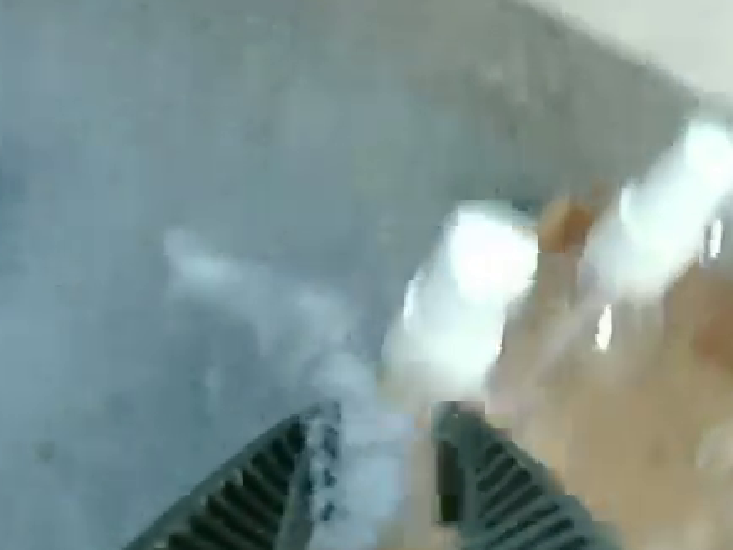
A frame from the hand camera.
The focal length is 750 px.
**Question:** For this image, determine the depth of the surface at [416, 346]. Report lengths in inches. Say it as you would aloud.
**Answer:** Six inches

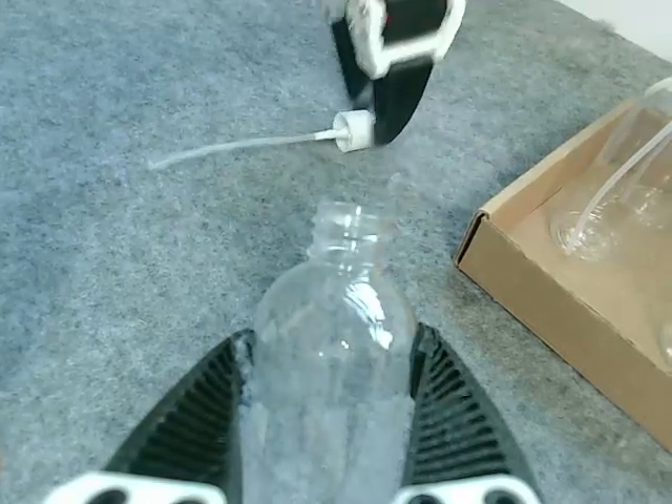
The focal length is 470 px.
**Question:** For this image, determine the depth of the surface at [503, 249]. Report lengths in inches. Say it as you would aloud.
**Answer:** Eight inches

